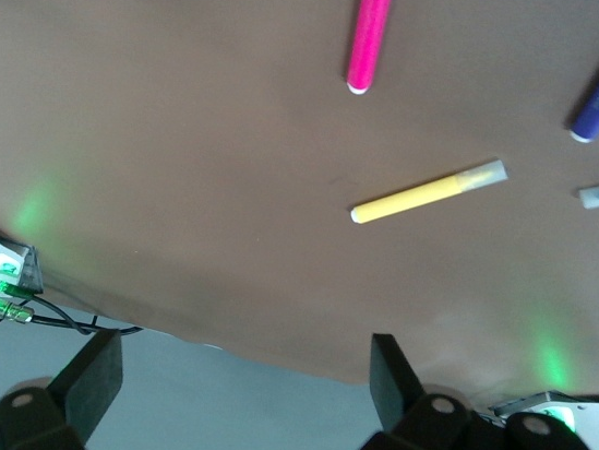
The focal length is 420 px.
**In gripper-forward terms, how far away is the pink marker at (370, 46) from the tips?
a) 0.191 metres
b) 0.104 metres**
b)

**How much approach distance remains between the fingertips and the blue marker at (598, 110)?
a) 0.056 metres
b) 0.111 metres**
b)

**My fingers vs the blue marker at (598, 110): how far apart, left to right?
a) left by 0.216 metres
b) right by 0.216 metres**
b)

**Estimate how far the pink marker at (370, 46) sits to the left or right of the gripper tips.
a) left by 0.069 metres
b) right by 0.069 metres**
b)

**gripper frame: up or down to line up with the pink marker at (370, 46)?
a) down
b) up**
b)

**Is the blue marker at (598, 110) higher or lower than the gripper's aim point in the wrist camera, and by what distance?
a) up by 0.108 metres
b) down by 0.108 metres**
a)

